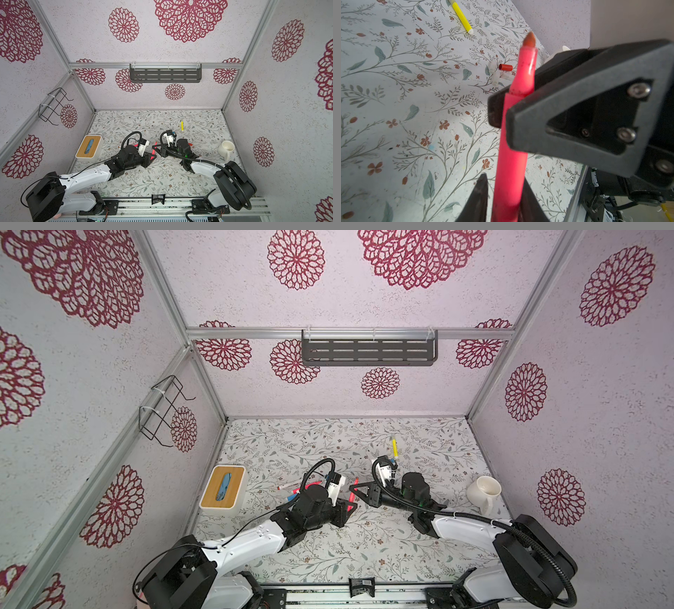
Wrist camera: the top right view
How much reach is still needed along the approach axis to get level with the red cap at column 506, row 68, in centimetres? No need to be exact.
30
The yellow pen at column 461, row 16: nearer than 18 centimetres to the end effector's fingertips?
No.
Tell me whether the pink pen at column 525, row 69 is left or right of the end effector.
right
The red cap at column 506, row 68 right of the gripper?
Yes.
